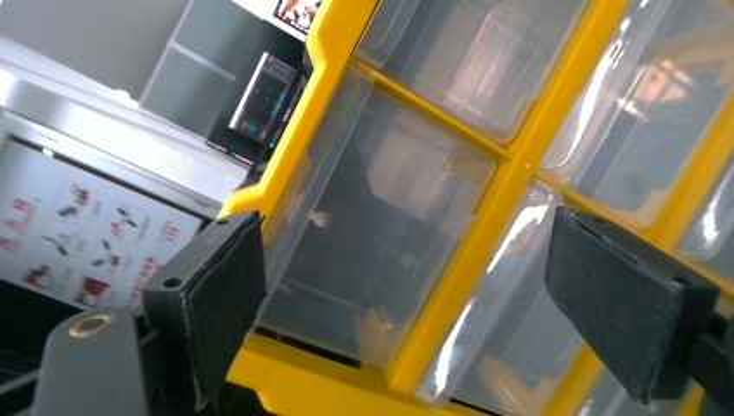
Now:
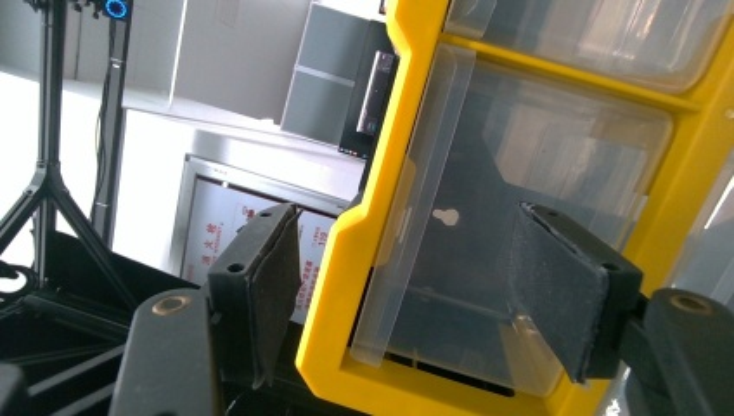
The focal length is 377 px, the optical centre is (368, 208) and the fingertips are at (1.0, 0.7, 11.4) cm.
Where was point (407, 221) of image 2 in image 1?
[297, 206]
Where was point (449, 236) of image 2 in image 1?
[319, 236]
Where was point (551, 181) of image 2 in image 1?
[410, 199]
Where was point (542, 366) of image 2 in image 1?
[384, 346]
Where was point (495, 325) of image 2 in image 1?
[351, 314]
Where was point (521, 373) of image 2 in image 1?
[367, 350]
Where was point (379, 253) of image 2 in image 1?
[267, 230]
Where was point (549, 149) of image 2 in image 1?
[412, 172]
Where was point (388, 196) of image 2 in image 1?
[284, 181]
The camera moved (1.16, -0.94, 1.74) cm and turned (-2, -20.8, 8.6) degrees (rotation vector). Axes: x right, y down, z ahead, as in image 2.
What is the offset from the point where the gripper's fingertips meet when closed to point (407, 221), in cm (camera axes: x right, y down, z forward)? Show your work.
In image 1: (297, 206)
Lens distortion: small
Corrected for the turn = (297, 206) rotated by (2, 20.8, -8.6) degrees = (434, 193)
Disparity in y = 193 - 221 = -28 px
Pixels from centre = 193 - 208 = -15 px
Depth = (focal length * move down - pixels from centre * move ahead) / disparity = (377 * (-0.94) - (-15) * 1.74) / (-28) = (-354.38 - (-26.1)) / (-28) = -328.28 / (-28) = 11.7 cm
Right of the camera = (x - centre x) * depth / focal length = (407 - 368) * 11.7 / 377 = 1.2 cm
Down from the camera = (y - centre y) * depth / focal length = (221 - 208) * 11.7 / 377 = 0.4 cm
From the fingertips = (right, down, depth) - fingertips = (1.2, 0.4, 11.7) - (1.0, 0.7, 11.4) = (0.2, -0.3, 0.3) cm
Between the fingers? yes
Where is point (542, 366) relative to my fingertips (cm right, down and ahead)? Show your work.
In image 1: (384, 346)
Lens distortion: small
Corrected for the turn = (384, 346) rotated by (2, 20.8, -8.6) degrees = (550, 329)
Disparity in y = 329 - 366 = -37 px
Pixels from centre = 329 - 208 = 121 px
Depth = (focal length * move down - pixels from centre * move ahead) / disparity = (377 * (-0.94) - 121 * 1.74) / (-37) = (-354.38 - 210.54) / (-37) = -564.92 / (-37) = 15.3 cm
Right of the camera: about 7.2 cm
Down from the camera: about 6.5 cm
From the fingertips = (right, down, depth) - fingertips = (7.2, 6.5, 15.3) - (1.0, 0.7, 11.4) = (6.2, 5.8, 3.9) cm
Between the fingers? no
